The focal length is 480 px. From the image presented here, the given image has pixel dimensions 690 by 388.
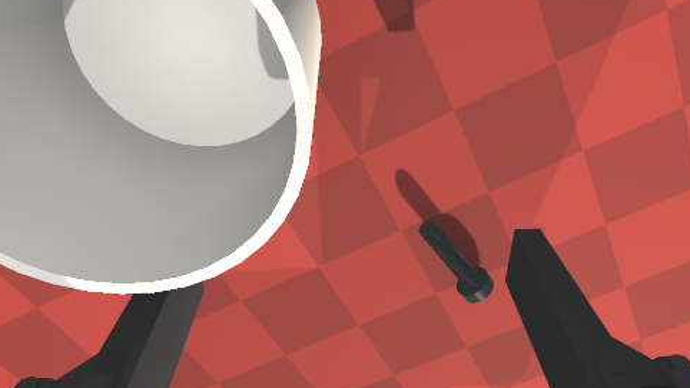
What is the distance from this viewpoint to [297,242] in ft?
0.666

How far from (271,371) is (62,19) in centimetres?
17.8

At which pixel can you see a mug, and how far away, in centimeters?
(108, 89), 16.4 centimeters

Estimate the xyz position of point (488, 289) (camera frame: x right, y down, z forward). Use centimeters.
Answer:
(6.1, 4.0, 20.1)

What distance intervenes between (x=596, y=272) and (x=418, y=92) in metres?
0.123

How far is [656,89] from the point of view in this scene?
0.564 ft

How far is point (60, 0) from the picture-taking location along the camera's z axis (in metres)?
0.148

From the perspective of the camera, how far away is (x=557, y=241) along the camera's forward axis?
20.6 centimetres

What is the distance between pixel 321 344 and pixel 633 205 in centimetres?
15.4

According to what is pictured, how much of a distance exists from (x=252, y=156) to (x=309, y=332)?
10.8 centimetres

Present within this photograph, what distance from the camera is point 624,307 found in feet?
0.744

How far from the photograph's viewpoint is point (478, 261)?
211mm

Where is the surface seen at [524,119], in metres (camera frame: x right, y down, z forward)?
(0.068, -0.028, 0.177)

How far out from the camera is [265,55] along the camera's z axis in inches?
6.26

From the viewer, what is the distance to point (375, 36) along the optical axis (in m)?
0.160

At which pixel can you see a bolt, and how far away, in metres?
[470,279], 0.201 metres
